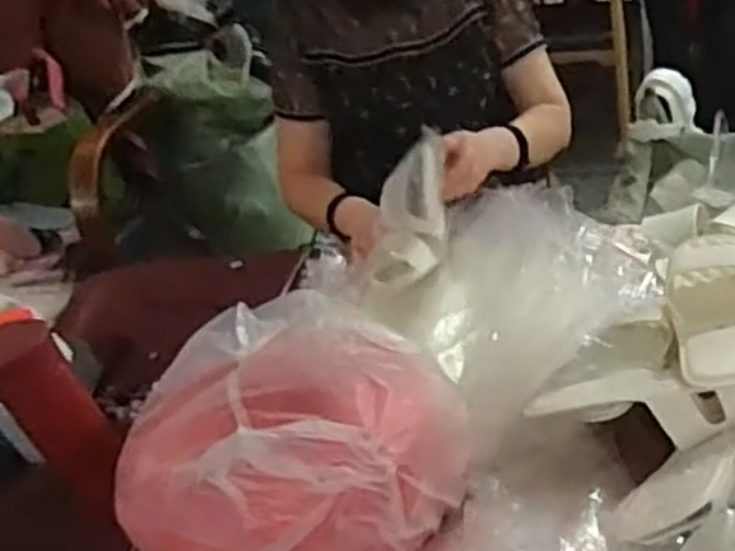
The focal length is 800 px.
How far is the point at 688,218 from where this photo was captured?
95.8 centimetres

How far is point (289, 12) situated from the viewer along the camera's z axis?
1.28 m

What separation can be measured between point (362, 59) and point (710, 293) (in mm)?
673

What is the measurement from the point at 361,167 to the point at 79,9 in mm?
875

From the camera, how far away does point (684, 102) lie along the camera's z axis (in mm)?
1368

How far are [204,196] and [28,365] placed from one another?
140.9cm

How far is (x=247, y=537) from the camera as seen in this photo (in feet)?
2.03

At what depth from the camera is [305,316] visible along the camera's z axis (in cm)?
83.8

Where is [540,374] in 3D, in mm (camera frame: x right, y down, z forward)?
(176, 100, 792)

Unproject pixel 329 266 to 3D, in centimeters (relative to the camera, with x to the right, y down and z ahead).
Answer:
(-3.9, -0.6, 114.6)

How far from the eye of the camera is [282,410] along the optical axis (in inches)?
27.63

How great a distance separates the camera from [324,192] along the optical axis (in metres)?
1.31

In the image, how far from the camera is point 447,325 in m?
0.90

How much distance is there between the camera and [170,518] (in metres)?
0.66

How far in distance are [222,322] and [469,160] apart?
0.42 metres

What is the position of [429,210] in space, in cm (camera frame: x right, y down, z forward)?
(8.2, -7.3, 98.1)

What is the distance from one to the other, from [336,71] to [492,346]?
22.80 inches
